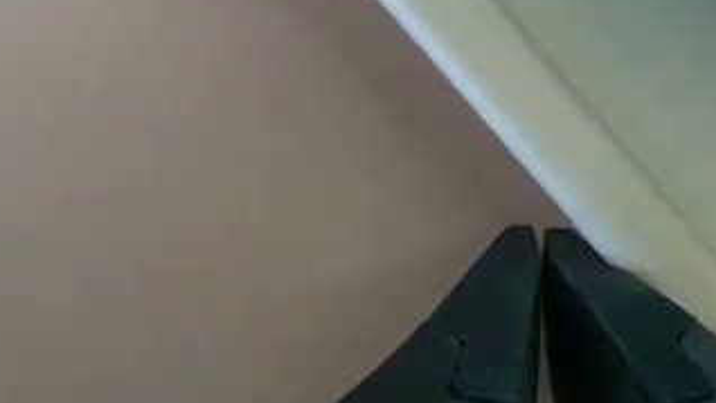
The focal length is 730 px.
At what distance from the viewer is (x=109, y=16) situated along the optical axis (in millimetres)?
112

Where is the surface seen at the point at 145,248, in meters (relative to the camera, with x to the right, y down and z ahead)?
(-0.030, 0.006, 0.111)

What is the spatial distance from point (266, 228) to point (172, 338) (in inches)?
0.79

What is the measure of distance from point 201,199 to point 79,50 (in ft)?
0.092

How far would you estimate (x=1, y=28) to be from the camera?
0.367ft

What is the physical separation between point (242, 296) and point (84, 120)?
3.4 cm

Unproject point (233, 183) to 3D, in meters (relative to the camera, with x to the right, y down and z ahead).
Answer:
(-0.018, -0.003, 0.110)

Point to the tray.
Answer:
(422, 3)

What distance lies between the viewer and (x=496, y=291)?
0.266 feet

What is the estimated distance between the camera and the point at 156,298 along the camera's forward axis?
0.111 m

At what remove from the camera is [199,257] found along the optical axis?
110mm

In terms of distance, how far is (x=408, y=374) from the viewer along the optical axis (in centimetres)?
6.5

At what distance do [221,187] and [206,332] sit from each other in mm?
20

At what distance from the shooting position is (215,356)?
4.32 inches

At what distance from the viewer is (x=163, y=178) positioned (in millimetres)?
111
